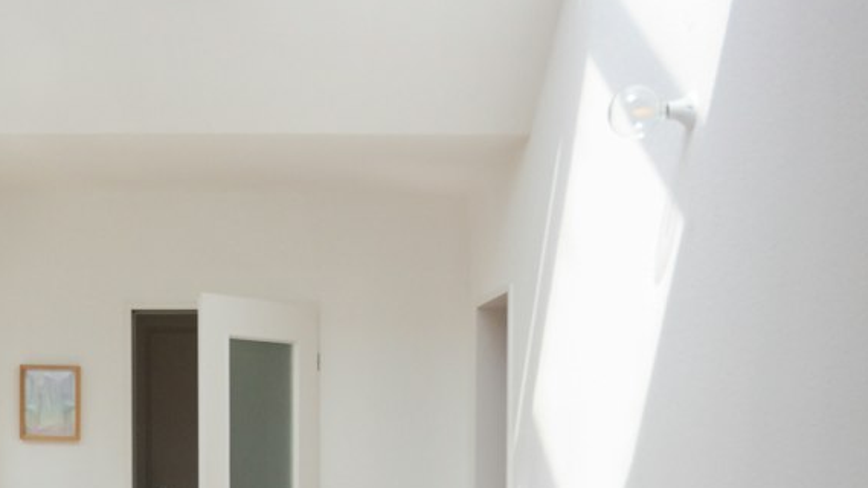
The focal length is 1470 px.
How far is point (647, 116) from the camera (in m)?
3.686
